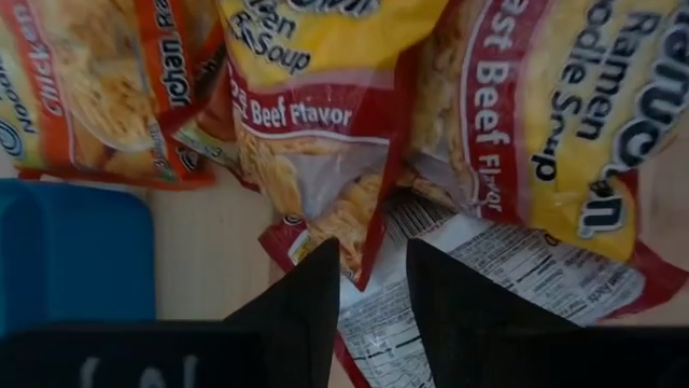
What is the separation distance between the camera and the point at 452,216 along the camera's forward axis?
5.24 inches

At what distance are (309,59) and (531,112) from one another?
0.072 m

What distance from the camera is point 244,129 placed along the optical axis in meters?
0.135

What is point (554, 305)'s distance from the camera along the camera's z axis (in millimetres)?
127

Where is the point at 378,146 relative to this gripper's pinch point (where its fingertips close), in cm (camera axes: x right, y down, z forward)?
(0.0, -3.5, 0.1)

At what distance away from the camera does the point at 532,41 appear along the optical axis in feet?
0.349

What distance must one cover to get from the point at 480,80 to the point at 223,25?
4.02 inches

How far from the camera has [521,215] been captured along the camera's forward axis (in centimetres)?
12.1

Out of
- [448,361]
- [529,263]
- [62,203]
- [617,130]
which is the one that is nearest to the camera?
[448,361]

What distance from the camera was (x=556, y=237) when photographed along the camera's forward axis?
120 millimetres

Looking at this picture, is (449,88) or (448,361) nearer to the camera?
(448,361)

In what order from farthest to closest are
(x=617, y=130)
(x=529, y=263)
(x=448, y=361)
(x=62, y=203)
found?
(x=62, y=203) → (x=529, y=263) → (x=617, y=130) → (x=448, y=361)

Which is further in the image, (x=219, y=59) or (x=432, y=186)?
(x=219, y=59)

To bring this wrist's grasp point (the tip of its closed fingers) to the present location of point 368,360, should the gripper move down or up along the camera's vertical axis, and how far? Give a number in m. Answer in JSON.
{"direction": "down", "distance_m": 0.046}

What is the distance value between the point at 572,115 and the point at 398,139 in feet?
0.174

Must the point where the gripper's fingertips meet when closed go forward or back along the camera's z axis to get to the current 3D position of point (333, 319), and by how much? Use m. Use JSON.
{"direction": "back", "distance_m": 0.020}

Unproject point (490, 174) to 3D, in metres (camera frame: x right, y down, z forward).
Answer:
(0.048, -0.008, 0.117)

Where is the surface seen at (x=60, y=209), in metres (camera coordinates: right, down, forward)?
(-0.123, 0.005, 0.148)

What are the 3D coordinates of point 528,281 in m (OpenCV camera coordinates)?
(0.066, 0.031, 0.127)

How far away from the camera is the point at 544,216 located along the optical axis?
11.7 centimetres

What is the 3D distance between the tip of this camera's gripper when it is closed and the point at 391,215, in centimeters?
3.3

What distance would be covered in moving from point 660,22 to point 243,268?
0.199 metres

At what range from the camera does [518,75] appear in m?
0.108

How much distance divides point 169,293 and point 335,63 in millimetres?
169

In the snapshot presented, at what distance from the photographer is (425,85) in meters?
0.117

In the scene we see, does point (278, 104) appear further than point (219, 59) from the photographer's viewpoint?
No

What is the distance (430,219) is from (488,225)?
2.1cm
